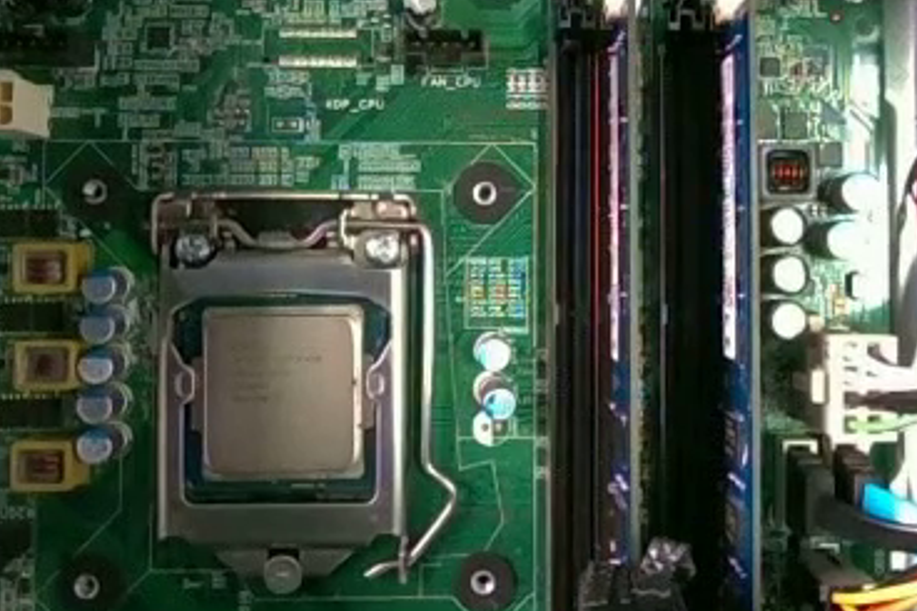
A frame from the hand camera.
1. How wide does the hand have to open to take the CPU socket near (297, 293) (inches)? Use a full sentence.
Edge to edge, the CPU socket near (297, 293) spans 2.0 in.
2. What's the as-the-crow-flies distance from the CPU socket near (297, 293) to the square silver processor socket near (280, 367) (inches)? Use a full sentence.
The square silver processor socket near (280, 367) lies at a distance from the CPU socket near (297, 293) of about 0.6 in.
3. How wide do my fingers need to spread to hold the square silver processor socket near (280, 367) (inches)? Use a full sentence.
The true width of the square silver processor socket near (280, 367) is 1.2 in.
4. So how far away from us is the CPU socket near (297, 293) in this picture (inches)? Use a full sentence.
The CPU socket near (297, 293) appears at a camera distance of 7.3 in.
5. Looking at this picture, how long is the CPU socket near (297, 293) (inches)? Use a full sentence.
Measured along its longest side, the CPU socket near (297, 293) is about 2.9 in.
